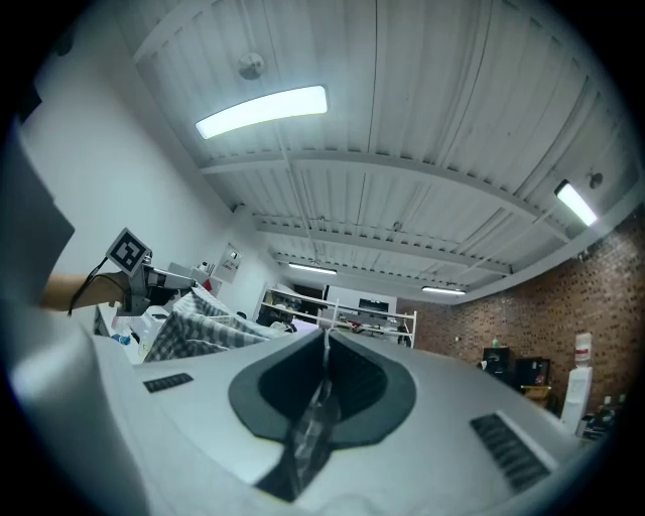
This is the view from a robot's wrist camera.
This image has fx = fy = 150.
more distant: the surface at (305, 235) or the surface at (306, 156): surface at (305, 235)
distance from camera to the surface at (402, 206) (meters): 1.7
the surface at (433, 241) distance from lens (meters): 2.1
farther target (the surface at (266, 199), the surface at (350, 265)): surface at (350, 265)
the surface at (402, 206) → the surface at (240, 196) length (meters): 2.5
